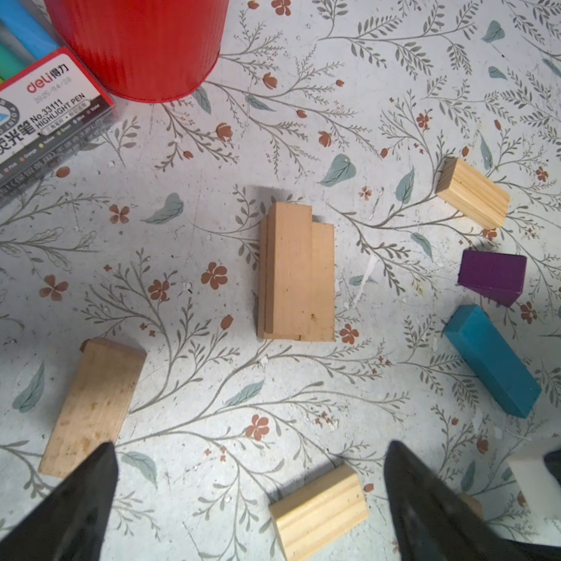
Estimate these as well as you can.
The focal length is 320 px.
The tower, as compared with the short tan block at (472, 192), is found further to the left in the image.
With respect to the long tan brick at (91, 407), the ridged tan block at (318, 510) is positioned to the right in the frame.
From the camera's view, the purple block at (493, 276) is located, with respect to the hand, on the right.
From the blue block at (493, 358), the jaws are off to the left as seen in the photo.
In image terms, the vertical direction the ridged tan block at (318, 510) must move to reach the long tan brick at (91, 407) is up.
best vertical move in the frame to get closer to the short tan block at (472, 192): up
